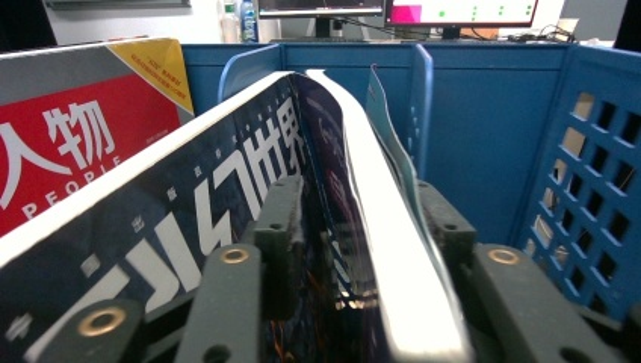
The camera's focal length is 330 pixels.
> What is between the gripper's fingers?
Thin printed items that look like magazines or booklets are between the fingers.
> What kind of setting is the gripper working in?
It is working inside a blue plastic bin with dividers, with computer monitors in the background.
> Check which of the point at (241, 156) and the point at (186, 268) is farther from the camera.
the point at (241, 156)
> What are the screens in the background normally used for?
They are normally used for showing images and text from a computer.
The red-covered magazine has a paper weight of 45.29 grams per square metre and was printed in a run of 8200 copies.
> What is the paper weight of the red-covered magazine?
Its paper weight is 45.29 grams per square metre.
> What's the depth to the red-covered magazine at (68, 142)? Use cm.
Approximately 14.6 cm.
